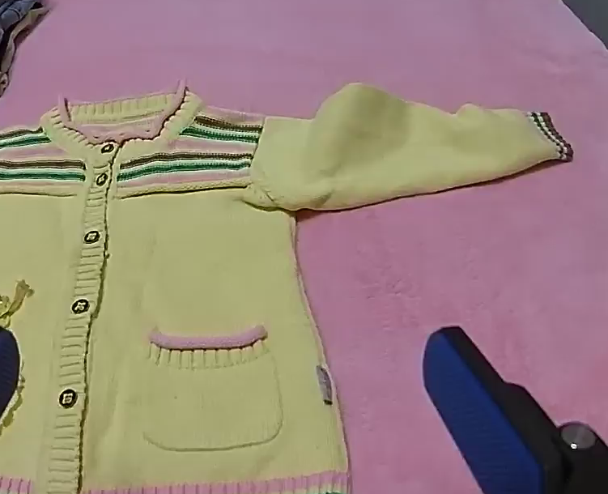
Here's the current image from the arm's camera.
Give the depth of point 389,457 relative to the camera. Answer: 27 cm
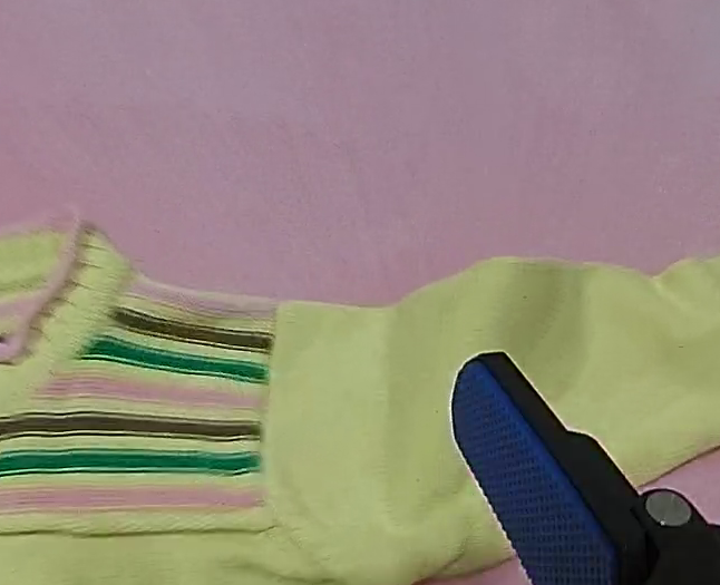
Give the depth of point 662,318 relative to the camera. Answer: 29 cm
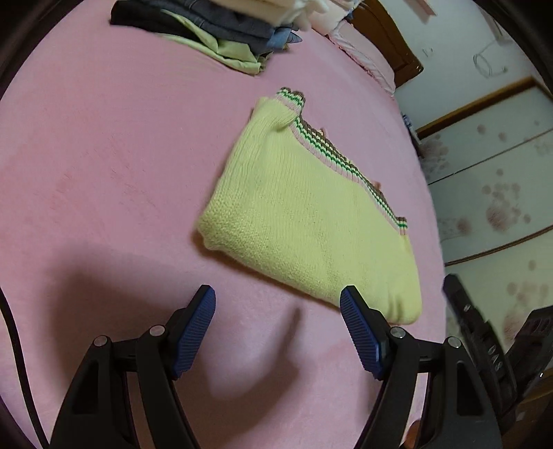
Give the depth of point 232,309 relative to the camera. Answer: 12 cm
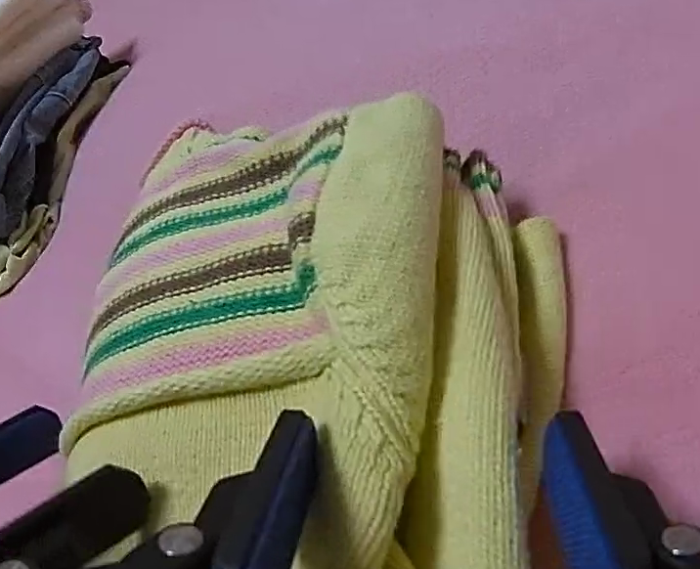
Give the depth of point 343,71 relative to the camera. Answer: 32 cm
